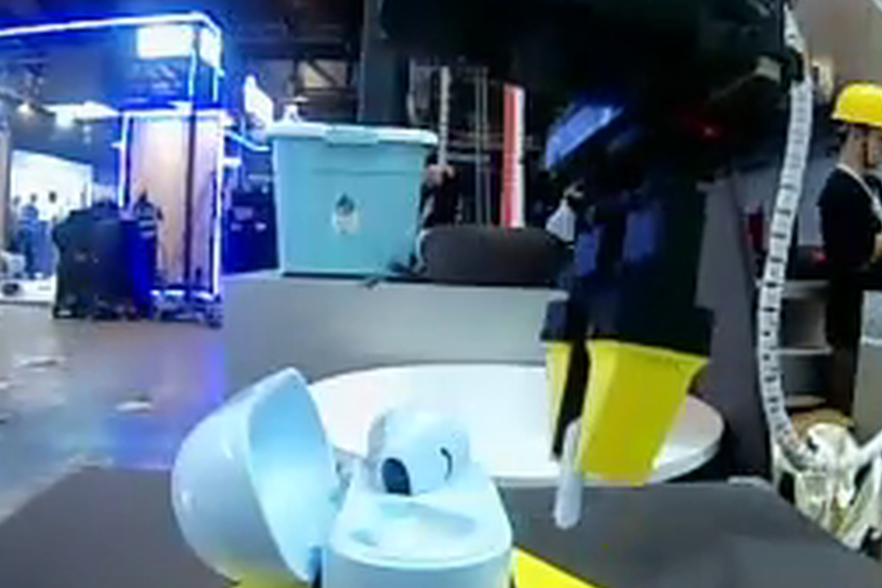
width of the box at column 351, row 183 in scene: 0.29 m
camera-to-box at column 351, row 183 distance: 1.48 m
